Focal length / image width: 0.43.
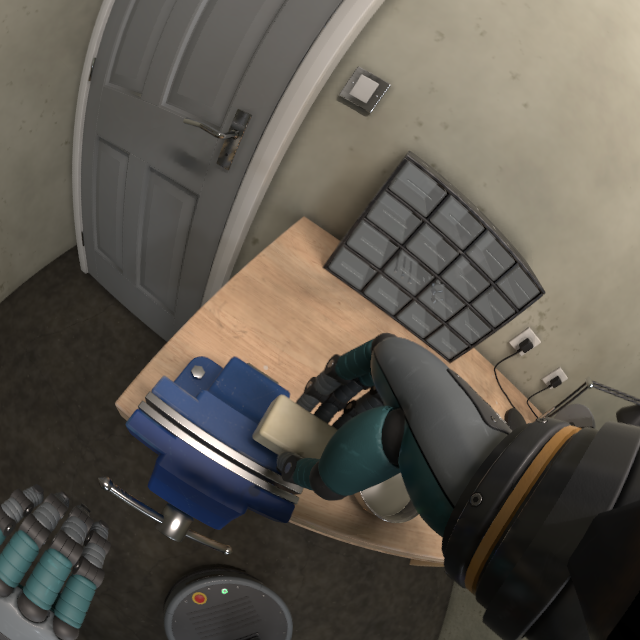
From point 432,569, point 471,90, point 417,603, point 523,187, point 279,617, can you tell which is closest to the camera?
point 471,90

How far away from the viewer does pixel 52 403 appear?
2.355ft

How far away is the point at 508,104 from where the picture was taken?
35.6 centimetres

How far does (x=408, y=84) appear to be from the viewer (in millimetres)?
412

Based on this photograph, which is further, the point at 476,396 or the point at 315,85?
the point at 315,85

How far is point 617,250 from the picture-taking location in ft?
1.334

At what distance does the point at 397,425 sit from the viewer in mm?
88

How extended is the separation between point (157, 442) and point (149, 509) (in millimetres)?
81

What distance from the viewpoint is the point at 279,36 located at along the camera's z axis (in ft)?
1.093

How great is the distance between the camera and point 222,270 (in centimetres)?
75.2

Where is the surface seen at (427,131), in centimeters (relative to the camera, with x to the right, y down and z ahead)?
(23.5, -41.1, 46.9)

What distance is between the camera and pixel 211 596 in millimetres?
502

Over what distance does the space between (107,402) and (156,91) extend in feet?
3.740

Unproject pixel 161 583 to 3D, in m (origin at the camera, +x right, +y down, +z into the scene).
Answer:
(-0.595, 0.989, 0.559)

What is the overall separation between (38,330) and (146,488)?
897 mm

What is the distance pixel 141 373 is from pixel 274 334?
0.210 meters

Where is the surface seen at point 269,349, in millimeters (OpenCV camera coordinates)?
(-76, 44, 407)

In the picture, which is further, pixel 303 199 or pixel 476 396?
pixel 303 199

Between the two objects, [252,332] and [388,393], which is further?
[252,332]

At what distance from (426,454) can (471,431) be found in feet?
0.050

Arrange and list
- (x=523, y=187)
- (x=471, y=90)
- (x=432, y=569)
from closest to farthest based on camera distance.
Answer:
1. (x=471, y=90)
2. (x=523, y=187)
3. (x=432, y=569)

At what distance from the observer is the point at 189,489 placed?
156 mm

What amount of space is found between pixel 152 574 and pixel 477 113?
170.1 cm
